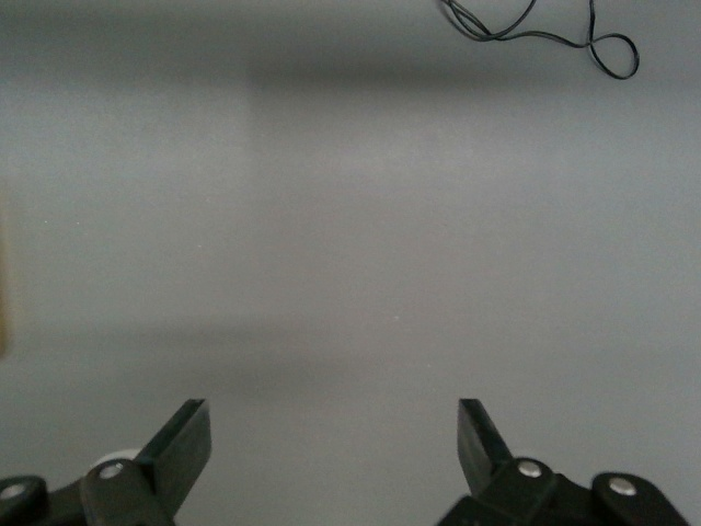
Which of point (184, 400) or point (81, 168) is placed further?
point (184, 400)

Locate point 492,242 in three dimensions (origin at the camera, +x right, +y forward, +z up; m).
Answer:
(0.197, 0.601, 0.031)

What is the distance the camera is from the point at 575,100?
1.907 ft

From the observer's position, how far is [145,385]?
61.0 cm

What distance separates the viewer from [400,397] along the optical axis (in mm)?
626

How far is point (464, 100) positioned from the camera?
1.888ft

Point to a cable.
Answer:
(548, 33)

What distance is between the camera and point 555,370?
0.629m

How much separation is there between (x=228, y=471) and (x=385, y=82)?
1.982 feet

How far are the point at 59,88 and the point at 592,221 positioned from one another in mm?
750

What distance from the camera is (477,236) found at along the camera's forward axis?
1.966 ft

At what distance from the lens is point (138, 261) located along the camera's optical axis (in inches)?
23.10

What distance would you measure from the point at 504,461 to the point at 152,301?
58.1 cm

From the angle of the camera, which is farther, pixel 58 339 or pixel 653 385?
pixel 653 385

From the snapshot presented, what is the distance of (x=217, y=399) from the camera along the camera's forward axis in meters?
0.616

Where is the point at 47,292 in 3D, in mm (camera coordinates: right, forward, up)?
(-428, 588, -38)

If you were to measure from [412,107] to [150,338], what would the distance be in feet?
1.600
